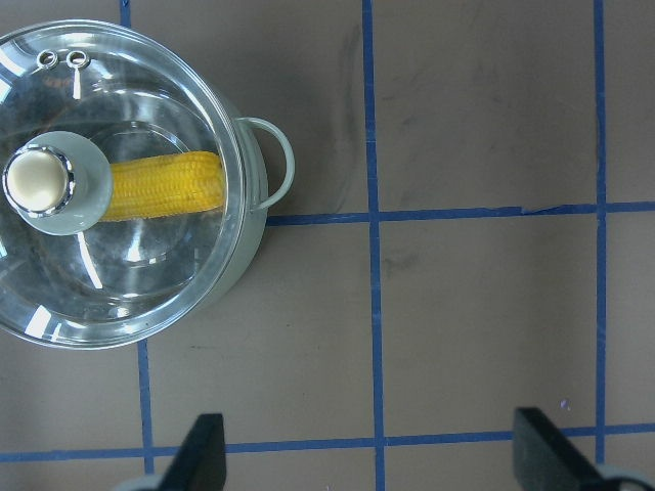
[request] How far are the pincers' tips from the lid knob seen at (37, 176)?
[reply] Approximately 251 mm
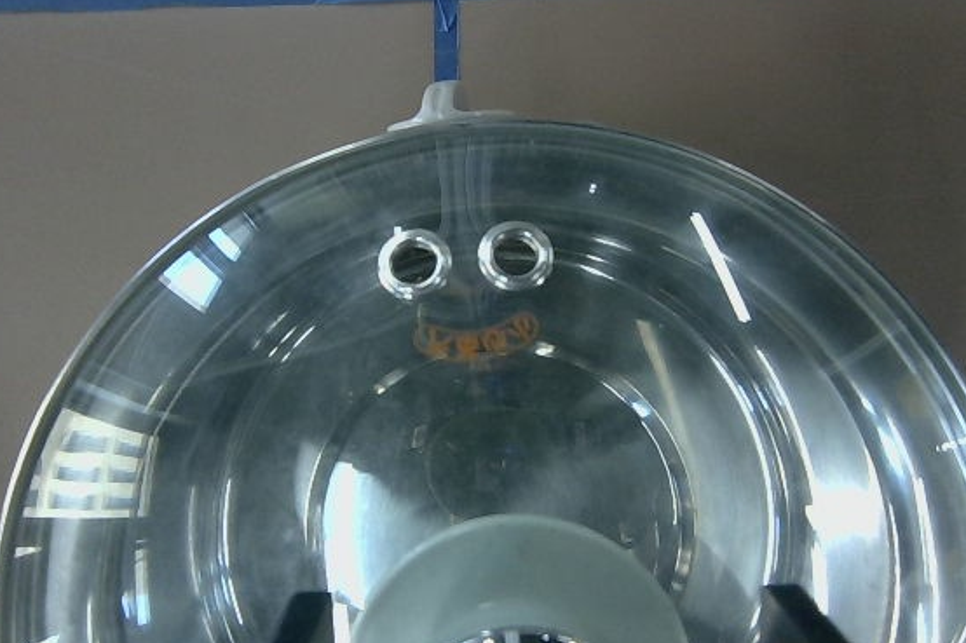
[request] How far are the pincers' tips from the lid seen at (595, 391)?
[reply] Approximately 130 mm
